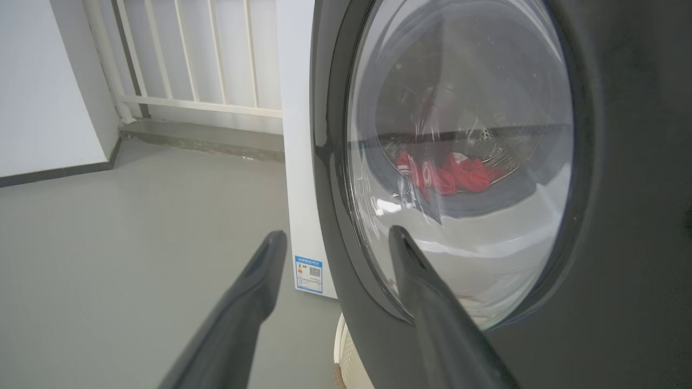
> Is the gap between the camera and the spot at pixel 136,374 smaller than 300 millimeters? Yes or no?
No.
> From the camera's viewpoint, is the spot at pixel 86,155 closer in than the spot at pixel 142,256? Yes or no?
No.
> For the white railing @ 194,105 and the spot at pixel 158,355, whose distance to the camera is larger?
The white railing @ 194,105.
